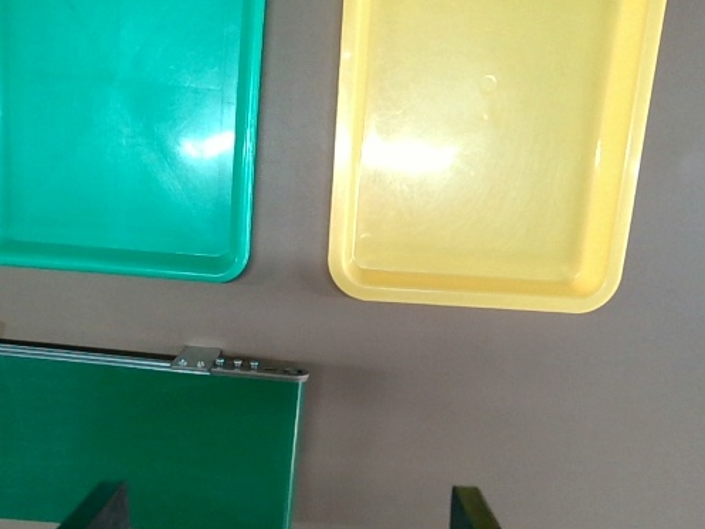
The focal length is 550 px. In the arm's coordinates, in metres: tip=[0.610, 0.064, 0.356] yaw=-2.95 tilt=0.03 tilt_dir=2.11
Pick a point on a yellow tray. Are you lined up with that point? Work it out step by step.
Yellow tray: pixel (495, 73)
Spot straight below the gripper: (311, 306)
Gap right in the picture ≈ 0.167 m
Gap up in the picture ≈ 0.208 m
Picture right, in the arm's axes = (cos(yaw), sin(yaw)) = (cos(-2.95), sin(-2.95)) = (-0.982, -0.190)
Picture up, in the arm's axes = (-sin(yaw), cos(yaw)) = (0.190, -0.982)
Move = gap right × picture right + gap up × picture up = 0.167 × (-0.982, -0.190) + 0.208 × (0.190, -0.982) = (-0.124, -0.236) m
Goal = tip + move = (0.610, 0.064) + (-0.124, -0.236) = (0.486, -0.172) m
Length of the move = √((-0.124)² + (-0.236)²) = 0.267 m
Lined up (within 0.02 m)? 0.267 ≥ 0.02, so no
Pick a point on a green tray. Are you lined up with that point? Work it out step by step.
Green tray: pixel (108, 70)
Spot straight below the gripper: (311, 306)
Gap right in the picture ≈ -0.174 m
Gap up in the picture ≈ 0.213 m
Picture right, in the arm's axes = (cos(yaw), sin(yaw)) = (cos(-2.95), sin(-2.95)) = (-0.982, -0.190)
Picture up, in the arm's axes = (-sin(yaw), cos(yaw)) = (0.190, -0.982)
Move = gap right × picture right + gap up × picture up = -0.174 × (-0.982, -0.190) + 0.213 × (0.190, -0.982) = (0.211, -0.176) m
Goal = tip + move = (0.610, 0.064) + (0.211, -0.176) = (0.821, -0.112) m
Length of the move = √(0.211² + (-0.176)²) = 0.275 m
Lined up (within 0.02 m)? 0.275 ≥ 0.02, so no
